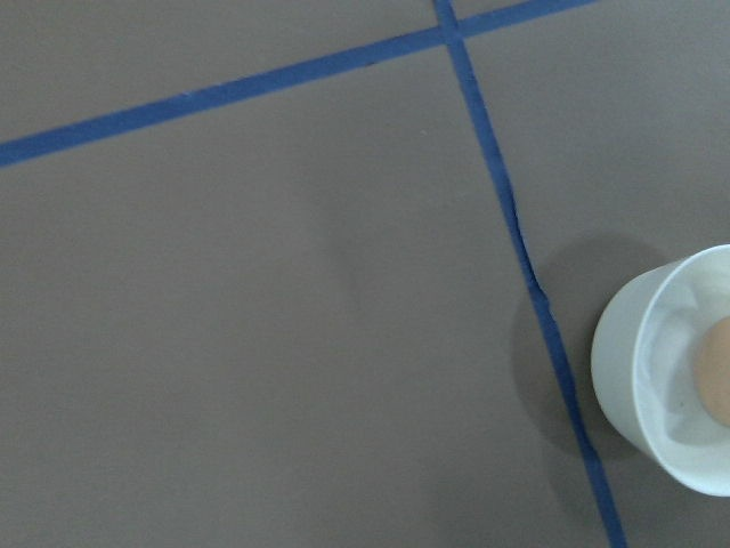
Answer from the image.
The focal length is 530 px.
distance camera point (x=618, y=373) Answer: 25.8 cm
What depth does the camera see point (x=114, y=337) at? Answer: 23.0 cm
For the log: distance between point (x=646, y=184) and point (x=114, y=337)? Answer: 28.8 cm
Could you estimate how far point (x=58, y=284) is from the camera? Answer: 22.5 cm
